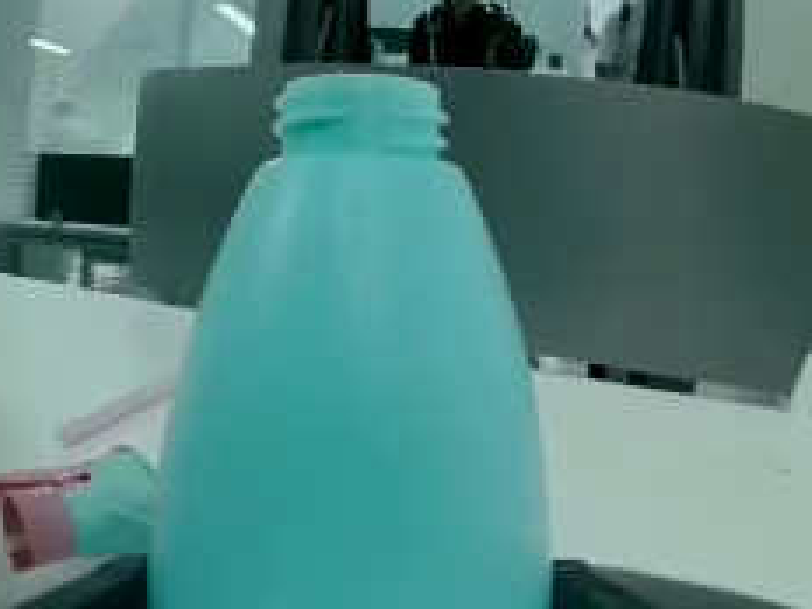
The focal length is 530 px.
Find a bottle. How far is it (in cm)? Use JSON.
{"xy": [348, 554], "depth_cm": 6.4}
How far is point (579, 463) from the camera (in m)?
0.278
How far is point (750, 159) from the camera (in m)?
0.353
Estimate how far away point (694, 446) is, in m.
0.309
